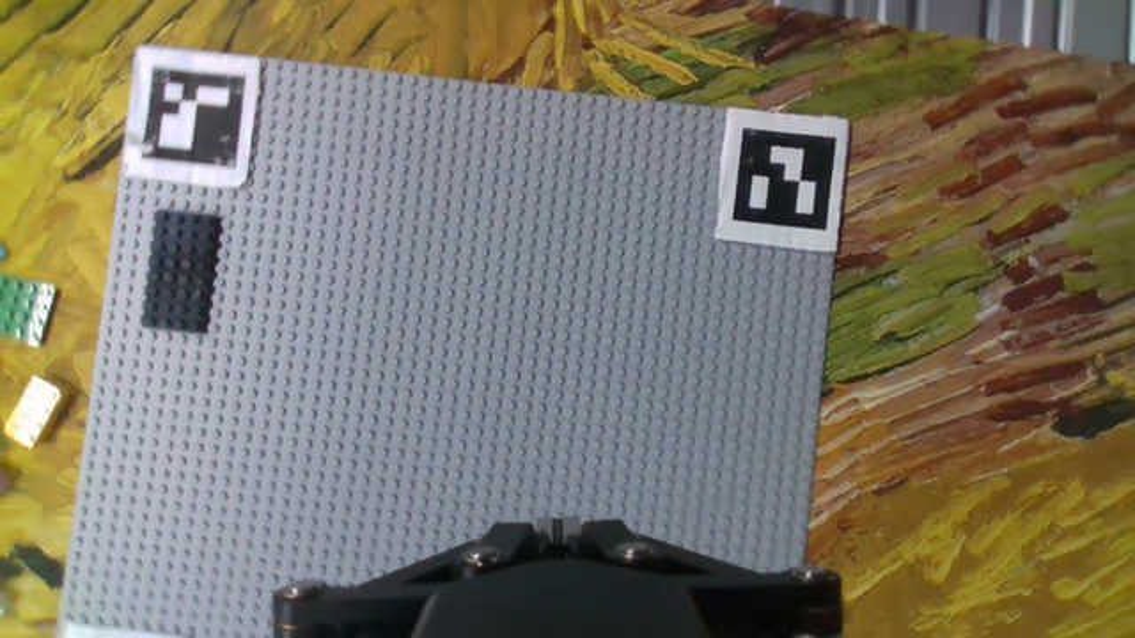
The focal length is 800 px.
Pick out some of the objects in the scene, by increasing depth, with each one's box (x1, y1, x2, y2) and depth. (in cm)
1. beige lego brick: [4, 376, 66, 448], 41.6 cm
2. black lego brick: [142, 211, 222, 333], 42.1 cm
3. green lego brick: [0, 275, 57, 347], 42.2 cm
4. gray lego baseplate: [64, 60, 834, 636], 42.4 cm
5. black and white marker: [715, 108, 849, 252], 42.5 cm
6. black and white marker: [124, 48, 259, 188], 42.6 cm

